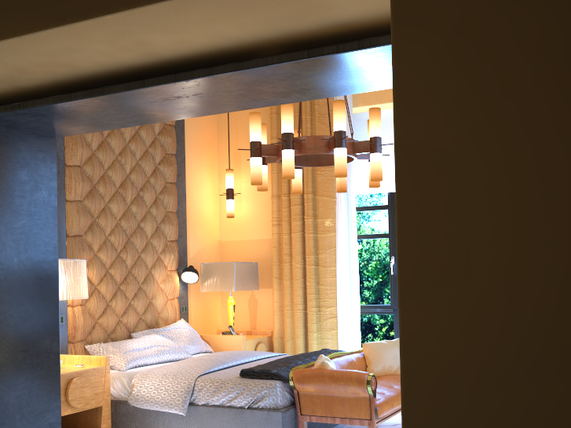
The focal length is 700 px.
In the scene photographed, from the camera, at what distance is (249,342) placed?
703cm

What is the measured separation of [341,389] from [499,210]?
304 centimetres

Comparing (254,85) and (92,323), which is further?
(92,323)

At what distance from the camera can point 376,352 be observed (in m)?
5.84

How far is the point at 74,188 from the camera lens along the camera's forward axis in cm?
587

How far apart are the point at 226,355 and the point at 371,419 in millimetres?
1641

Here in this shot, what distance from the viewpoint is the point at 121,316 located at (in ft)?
20.7

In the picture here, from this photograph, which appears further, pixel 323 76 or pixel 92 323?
pixel 92 323

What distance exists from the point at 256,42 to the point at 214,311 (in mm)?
5269

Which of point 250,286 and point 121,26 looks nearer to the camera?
point 121,26

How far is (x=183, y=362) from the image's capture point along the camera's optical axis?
5568 millimetres

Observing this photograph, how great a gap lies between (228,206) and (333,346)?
191cm

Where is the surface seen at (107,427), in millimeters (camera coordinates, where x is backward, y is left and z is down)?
(-5127, 1330, 1592)

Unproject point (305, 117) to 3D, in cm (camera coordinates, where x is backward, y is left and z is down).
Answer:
(-734, -21, -100)

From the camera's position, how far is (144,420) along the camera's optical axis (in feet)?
17.1

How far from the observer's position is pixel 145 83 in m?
3.14

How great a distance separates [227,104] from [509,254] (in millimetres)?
1950

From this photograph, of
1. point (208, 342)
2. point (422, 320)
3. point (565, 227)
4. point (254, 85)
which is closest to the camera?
point (565, 227)

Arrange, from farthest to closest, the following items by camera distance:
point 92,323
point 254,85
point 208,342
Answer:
1. point 208,342
2. point 92,323
3. point 254,85

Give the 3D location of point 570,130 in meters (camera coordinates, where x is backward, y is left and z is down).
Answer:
(-1.79, -0.73, -0.21)

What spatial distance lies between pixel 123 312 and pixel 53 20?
13.3ft

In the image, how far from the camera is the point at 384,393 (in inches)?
199

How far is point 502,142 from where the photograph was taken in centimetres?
187
